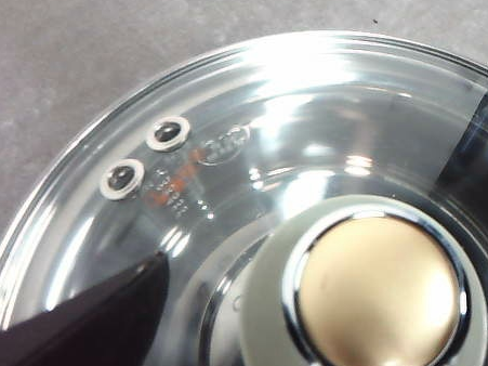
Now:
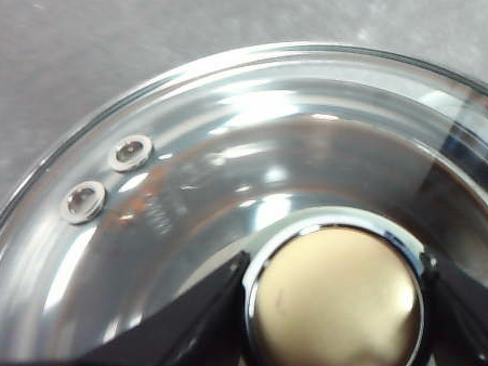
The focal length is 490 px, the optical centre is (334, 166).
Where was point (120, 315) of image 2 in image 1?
hidden
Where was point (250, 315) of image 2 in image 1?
moved
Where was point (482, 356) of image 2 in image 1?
on the gripper
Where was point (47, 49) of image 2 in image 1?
out of view
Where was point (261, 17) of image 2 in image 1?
out of view
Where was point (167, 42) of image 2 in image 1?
out of view
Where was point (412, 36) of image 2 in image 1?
out of view
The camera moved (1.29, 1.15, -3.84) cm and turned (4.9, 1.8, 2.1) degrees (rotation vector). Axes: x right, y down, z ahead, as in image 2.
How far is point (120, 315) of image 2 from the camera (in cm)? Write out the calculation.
Match in image 1: hidden, so can't triangulate
Estimated depth ~ 17.0 cm
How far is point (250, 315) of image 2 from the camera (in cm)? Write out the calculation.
Match in image 1: it moved, so can't triangulate
Estimated depth ~ 10.4 cm
